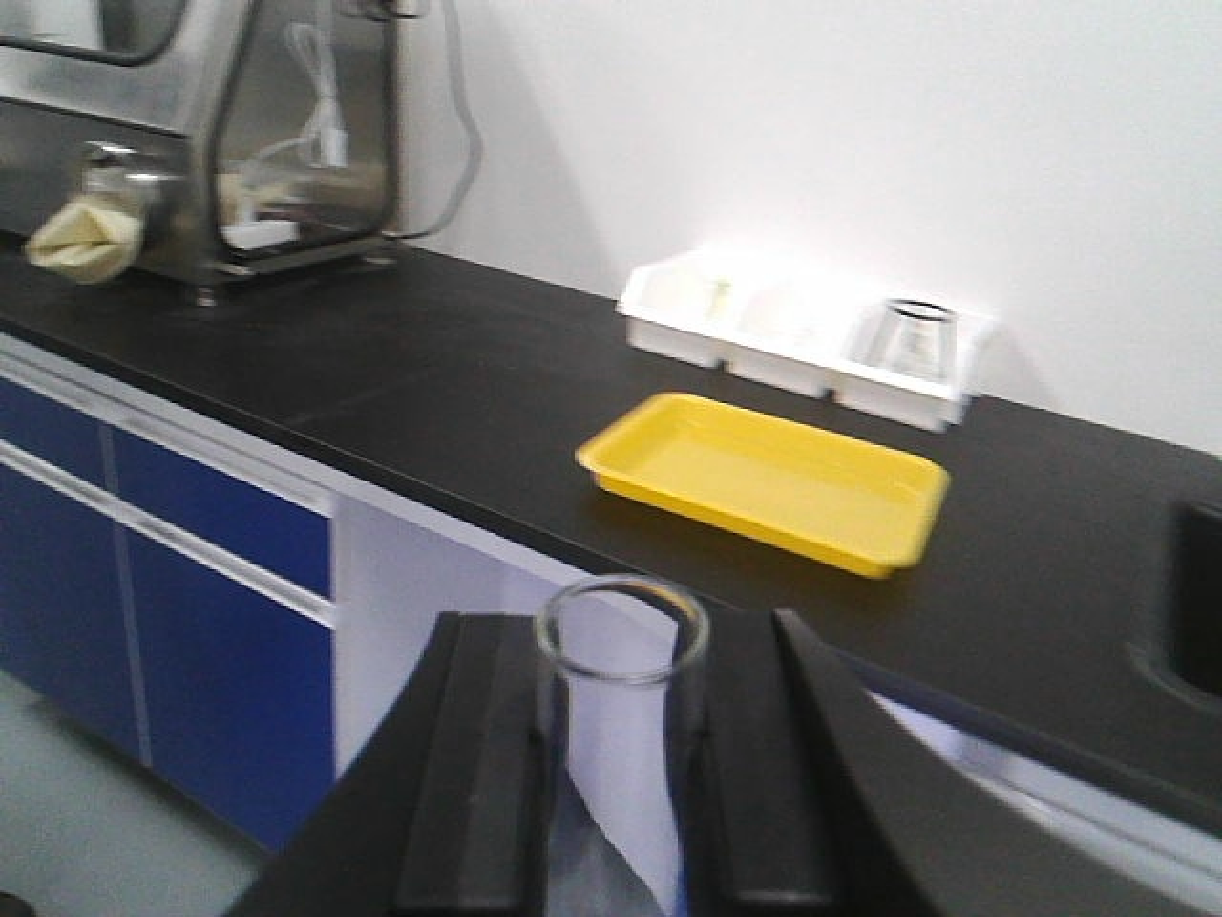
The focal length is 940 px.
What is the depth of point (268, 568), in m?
1.134
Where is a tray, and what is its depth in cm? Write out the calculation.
Pixel: (850, 505)
Edge pixels: (613, 423), (930, 529)
Span in pixels = sqrt((930 - 613)^2 + (529 - 423)^2) = 334 px
True span ≈ 34.5 cm
Depth = focal length * true span / span in pixels = 940 * 34.5 / 334 = 97.1 cm
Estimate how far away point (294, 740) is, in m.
1.218
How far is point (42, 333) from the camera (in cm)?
118.8
